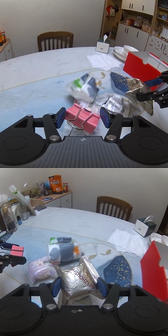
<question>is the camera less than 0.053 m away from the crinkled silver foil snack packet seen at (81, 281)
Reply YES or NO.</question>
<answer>NO</answer>
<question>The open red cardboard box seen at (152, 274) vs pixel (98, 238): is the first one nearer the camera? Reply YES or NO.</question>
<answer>YES</answer>
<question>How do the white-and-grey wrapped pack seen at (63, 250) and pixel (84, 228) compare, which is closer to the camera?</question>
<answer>the white-and-grey wrapped pack seen at (63, 250)</answer>
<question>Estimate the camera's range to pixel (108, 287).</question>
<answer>0.098 m</answer>
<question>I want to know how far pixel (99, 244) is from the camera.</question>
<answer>0.385 m</answer>
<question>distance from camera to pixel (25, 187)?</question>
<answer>0.662 m</answer>
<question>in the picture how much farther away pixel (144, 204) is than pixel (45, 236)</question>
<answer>0.518 m</answer>
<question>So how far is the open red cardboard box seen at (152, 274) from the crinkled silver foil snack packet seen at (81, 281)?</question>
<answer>0.225 m</answer>
